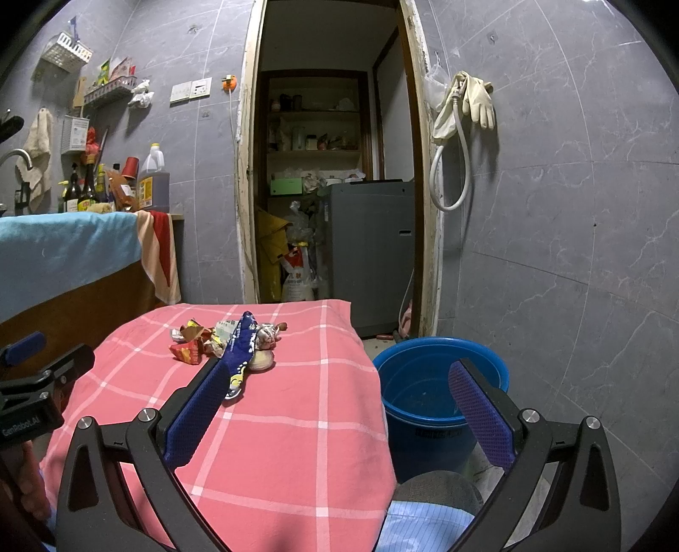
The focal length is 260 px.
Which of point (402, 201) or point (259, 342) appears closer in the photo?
point (259, 342)

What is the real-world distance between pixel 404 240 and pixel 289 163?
4.112 feet

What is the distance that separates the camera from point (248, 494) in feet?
0.496

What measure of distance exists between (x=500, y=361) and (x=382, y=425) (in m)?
0.305

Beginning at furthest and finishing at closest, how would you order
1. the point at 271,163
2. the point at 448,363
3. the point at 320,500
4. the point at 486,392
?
the point at 271,163 → the point at 448,363 → the point at 320,500 → the point at 486,392

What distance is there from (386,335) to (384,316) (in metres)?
0.123

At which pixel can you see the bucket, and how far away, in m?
[441,382], 0.556 m

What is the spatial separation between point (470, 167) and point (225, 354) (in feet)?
3.260

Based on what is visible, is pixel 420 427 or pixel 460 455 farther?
pixel 460 455

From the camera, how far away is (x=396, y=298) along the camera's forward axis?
140.9cm

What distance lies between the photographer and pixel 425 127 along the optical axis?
0.875 metres

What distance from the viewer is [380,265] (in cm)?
134.7

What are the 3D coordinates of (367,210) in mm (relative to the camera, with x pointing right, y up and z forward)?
(155, 361, 1270)

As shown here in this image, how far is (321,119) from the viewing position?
6.378 feet

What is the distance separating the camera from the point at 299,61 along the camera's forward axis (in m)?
1.647

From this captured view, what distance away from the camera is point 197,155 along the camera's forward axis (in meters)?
0.754

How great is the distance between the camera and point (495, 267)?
0.776m

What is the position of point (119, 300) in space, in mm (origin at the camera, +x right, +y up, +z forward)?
(-487, -39, 432)
